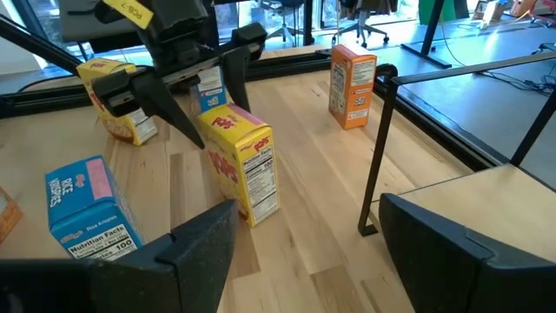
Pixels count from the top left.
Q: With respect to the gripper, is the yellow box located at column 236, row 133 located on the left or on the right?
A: With the gripper as reference, the yellow box located at column 236, row 133 sits to the left.
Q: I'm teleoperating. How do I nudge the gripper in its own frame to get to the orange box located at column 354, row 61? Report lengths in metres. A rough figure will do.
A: In the gripper's own frame, the offset from the fingertips to the orange box located at column 354, row 61 is 0.09 m to the right, 0.04 m up and 0.34 m forward.
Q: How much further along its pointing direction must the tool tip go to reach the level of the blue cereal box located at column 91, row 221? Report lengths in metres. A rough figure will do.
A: The forward offset of the blue cereal box located at column 91, row 221 from the gripper's fingertips along the gripper's axis is 0.07 m.
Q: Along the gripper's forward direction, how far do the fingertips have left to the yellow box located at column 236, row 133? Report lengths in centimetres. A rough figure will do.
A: The forward offset of the yellow box located at column 236, row 133 from the gripper's fingertips along the gripper's axis is 16 cm.
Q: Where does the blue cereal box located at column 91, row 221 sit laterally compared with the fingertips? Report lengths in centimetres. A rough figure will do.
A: The lateral move that lines the hand up with the blue cereal box located at column 91, row 221 is 14 cm to the left.
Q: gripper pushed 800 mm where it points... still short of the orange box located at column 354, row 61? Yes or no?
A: No.
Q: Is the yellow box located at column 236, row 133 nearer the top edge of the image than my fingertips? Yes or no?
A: Yes.
